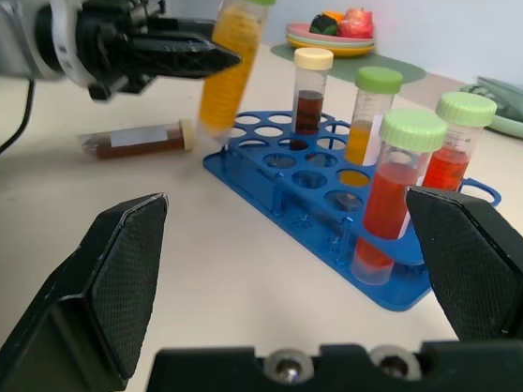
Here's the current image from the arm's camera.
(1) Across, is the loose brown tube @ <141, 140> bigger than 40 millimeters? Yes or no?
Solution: No
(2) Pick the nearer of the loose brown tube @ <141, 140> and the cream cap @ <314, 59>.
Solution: The cream cap
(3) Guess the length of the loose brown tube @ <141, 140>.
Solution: 108 millimeters
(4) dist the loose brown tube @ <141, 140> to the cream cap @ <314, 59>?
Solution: 188 millimeters
